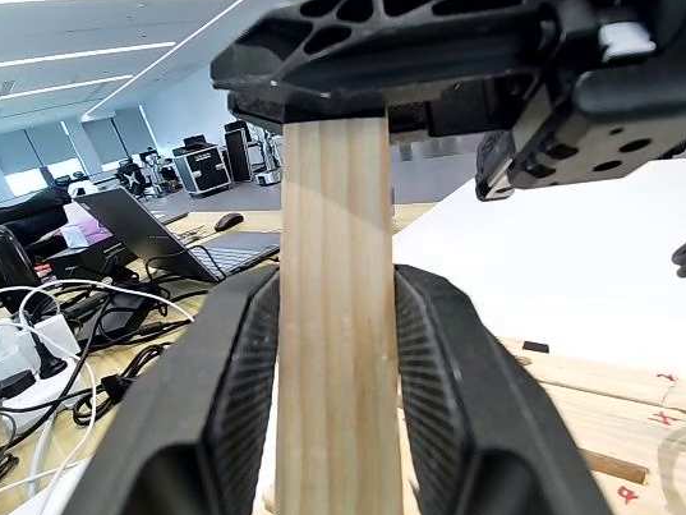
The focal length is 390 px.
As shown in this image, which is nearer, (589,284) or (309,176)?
(309,176)

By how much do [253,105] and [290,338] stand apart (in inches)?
2.40

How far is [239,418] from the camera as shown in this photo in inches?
2.46

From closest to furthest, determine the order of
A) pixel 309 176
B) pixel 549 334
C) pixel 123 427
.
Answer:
pixel 123 427, pixel 309 176, pixel 549 334

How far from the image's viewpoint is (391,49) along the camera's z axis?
3.26 inches

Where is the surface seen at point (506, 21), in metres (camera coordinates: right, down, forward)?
(0.032, -0.046, 0.077)

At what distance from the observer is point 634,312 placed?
37.5cm

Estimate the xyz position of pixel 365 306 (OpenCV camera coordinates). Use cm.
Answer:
(0.5, 1.1, 9.1)

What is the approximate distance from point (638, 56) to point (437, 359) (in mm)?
65

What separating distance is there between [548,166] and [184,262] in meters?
0.758

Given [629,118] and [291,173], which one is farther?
[291,173]

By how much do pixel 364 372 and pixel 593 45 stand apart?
0.260 ft

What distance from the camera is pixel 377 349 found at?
0.090 m

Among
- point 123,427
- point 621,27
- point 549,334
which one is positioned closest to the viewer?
point 123,427

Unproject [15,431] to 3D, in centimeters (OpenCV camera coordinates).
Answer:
(-38.7, 20.6, 44.9)

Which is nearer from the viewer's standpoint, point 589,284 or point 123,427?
point 123,427

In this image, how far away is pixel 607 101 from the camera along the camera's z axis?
0.237 ft

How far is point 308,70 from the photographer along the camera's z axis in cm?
8.5

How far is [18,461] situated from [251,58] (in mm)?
520

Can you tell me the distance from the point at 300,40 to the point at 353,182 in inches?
1.33

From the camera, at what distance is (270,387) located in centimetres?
8.4

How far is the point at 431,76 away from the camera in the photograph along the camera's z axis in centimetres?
8.3

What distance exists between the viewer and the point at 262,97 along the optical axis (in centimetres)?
9.5
